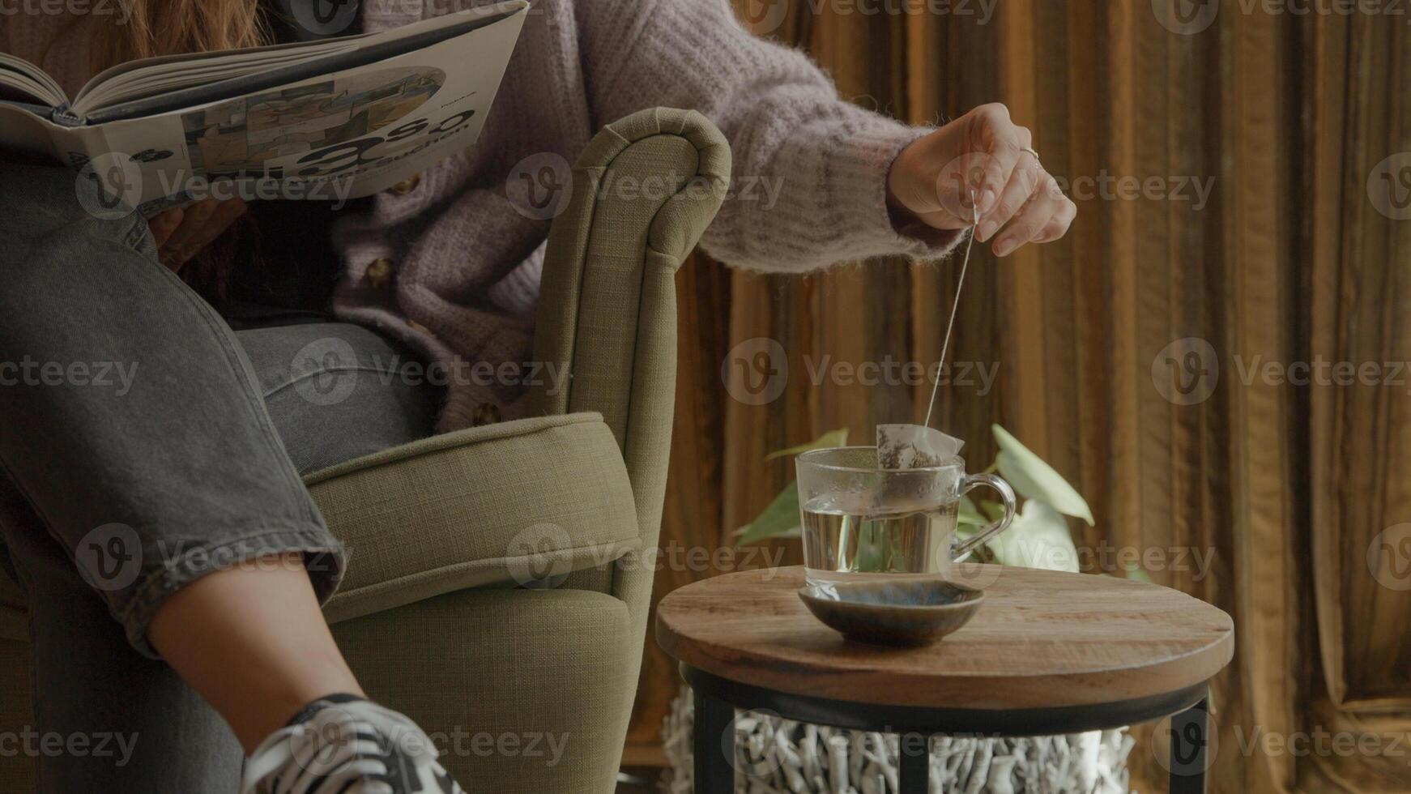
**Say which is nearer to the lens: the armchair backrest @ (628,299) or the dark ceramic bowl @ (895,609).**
The dark ceramic bowl

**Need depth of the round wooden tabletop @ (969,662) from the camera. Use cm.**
82.7 centimeters

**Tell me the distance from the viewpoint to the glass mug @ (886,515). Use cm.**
89.1 centimeters

